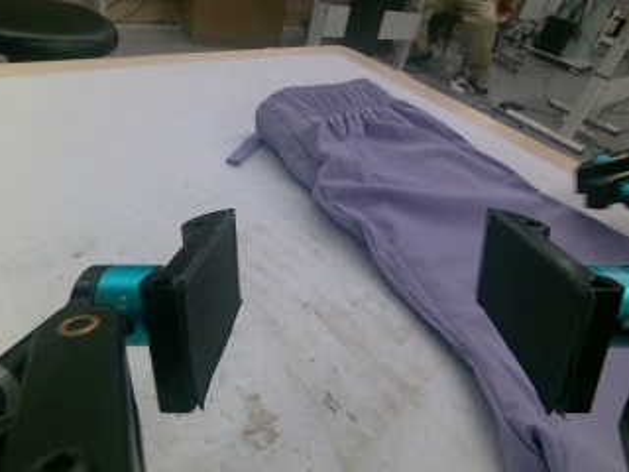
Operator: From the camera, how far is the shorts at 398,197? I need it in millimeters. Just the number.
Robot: 281
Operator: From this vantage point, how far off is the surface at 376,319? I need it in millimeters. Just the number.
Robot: 215
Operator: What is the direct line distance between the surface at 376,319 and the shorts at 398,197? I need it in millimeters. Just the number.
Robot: 97
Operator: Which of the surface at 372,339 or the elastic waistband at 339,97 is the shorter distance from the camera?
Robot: surface at 372,339
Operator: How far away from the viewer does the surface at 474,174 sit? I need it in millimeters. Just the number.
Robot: 336
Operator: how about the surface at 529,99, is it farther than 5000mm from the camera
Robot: nope
